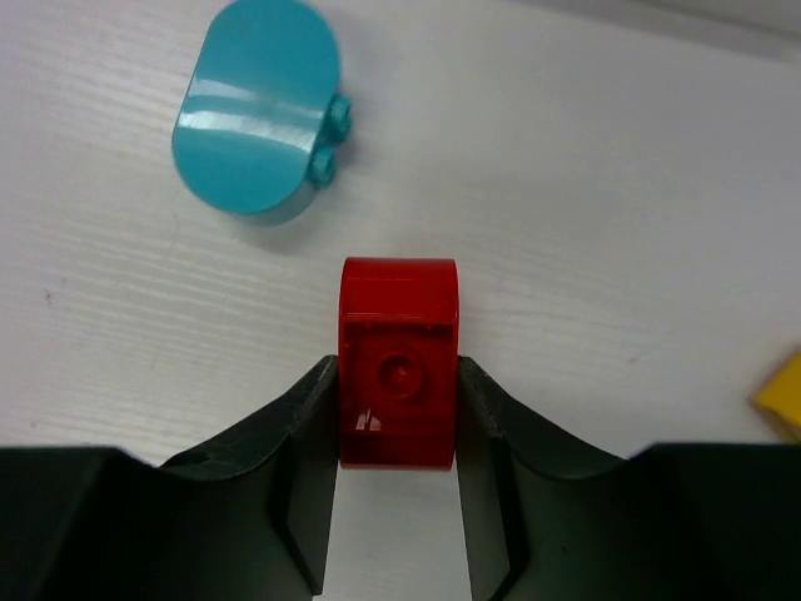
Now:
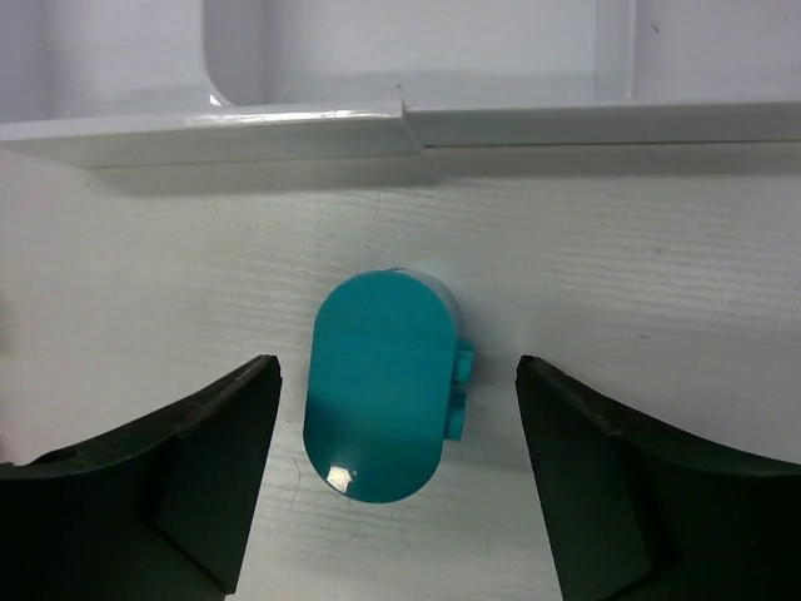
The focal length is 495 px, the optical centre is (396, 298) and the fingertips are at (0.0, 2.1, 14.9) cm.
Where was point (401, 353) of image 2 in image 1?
[285, 71]
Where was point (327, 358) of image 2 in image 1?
[214, 63]
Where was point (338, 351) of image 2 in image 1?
[227, 58]
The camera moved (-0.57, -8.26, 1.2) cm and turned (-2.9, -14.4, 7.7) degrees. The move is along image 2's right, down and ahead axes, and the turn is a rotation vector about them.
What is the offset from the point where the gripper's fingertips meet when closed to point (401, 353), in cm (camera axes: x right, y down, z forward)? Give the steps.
In image 1: (285, 71)
Lens distortion: small
Without the rotation = (285, 71) rotated by (2.9, 14.4, -7.7) degrees = (379, 56)
Disparity in y = 56 - 353 = -297 px
Pixels from centre = 56 - 298 = -242 px
Depth = (focal length * move down - pixels from centre * move ahead) / disparity = (495 * (-8.26) - (-242) * 1.2) / (-297) = (-4088.7 - (-290.4)) / (-297) = -3798.3 / (-297) = 12.8 cm
Right of the camera = (x - centre x) * depth / focal length = (401 - 396) * 12.8 / 495 = 0.1 cm
Down from the camera = (y - centre y) * depth / focal length = (353 - 298) * 12.8 / 495 = 1.4 cm
From the fingertips = (right, down, depth) - fingertips = (0.1, 1.4, 12.8) - (0.0, 2.1, 14.9) = (0.1, -0.7, -2.1) cm
Between the fingers? no
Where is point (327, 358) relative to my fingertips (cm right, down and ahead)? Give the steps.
In image 1: (214, 63)
Lens distortion: small
Without the rotation = (214, 63) rotated by (2.9, 14.4, -7.7) degrees = (313, 66)
Disparity in y = 66 - 358 = -292 px
Pixels from centre = 66 - 298 = -232 px
Depth = (focal length * move down - pixels from centre * move ahead) / disparity = (495 * (-8.26) - (-232) * 1.2) / (-292) = (-4088.7 - (-278.4)) / (-292) = -3810.3 / (-292) = 13.0 cm
Right of the camera = (x - centre x) * depth / focal length = (327 - 396) * 13.0 / 495 = -1.8 cm
Down from the camera = (y - centre y) * depth / focal length = (358 - 298) * 13.0 / 495 = 1.6 cm
From the fingertips = (right, down, depth) - fingertips = (-1.8, 1.6, 13.0) - (0.0, 2.1, 14.9) = (-1.8, -0.5, -1.9) cm
Between the fingers? maybe
